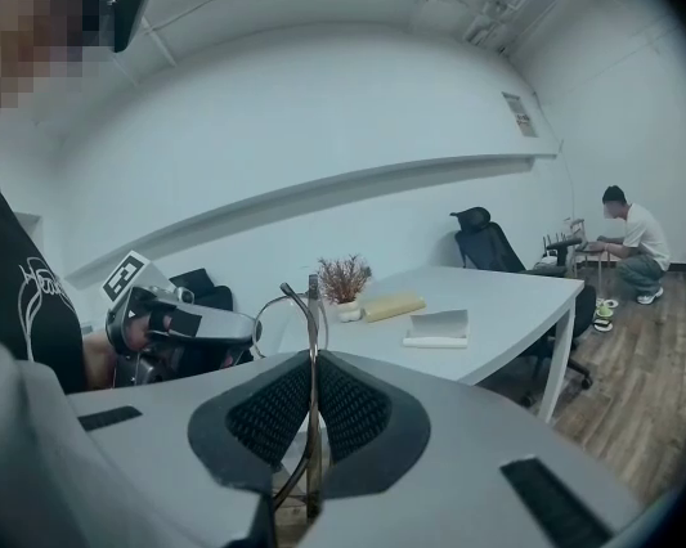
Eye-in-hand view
### What's the z-distance of the spot at x=285, y=279 from the camera? Answer in a sentence.
In this image, the depth of the spot at x=285, y=279 is roughly 123.8 cm.

### Which of the two, the spot at x=299, y=216 or the spot at x=466, y=170, is further from the camera? Answer in a sentence.
Measured from the camera, the farther of the spot at x=299, y=216 and the spot at x=466, y=170 is the spot at x=466, y=170.

### How far does the spot at x=318, y=103 lie from the point of view of this shot? Tell me briefly.
The depth of the spot at x=318, y=103 is 101.7 cm.

### What depth does the camera see the spot at x=462, y=247 at? Answer in a sentence.
The spot at x=462, y=247 lies at roughly 112.6 cm from the camera.

### The spot at x=222, y=305 from the spot at x=285, y=279, distance? Answer in a sentence.
In the real scene, the spot at x=222, y=305 and the spot at x=285, y=279 are separated by 44.6 cm, point to point.

